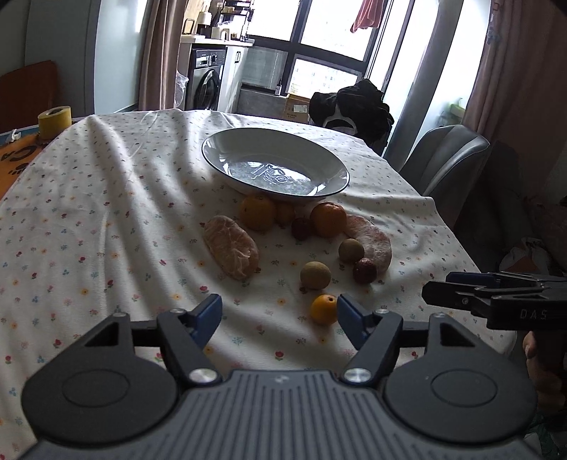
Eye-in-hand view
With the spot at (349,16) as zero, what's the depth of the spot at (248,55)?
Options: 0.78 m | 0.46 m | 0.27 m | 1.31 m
0.46 m
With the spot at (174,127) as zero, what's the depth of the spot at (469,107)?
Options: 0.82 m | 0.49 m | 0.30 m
0.49 m
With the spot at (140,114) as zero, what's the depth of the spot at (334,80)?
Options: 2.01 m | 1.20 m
2.01 m
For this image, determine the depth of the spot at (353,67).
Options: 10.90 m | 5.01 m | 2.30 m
2.30 m
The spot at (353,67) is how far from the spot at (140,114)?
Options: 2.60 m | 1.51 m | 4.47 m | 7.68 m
2.60 m
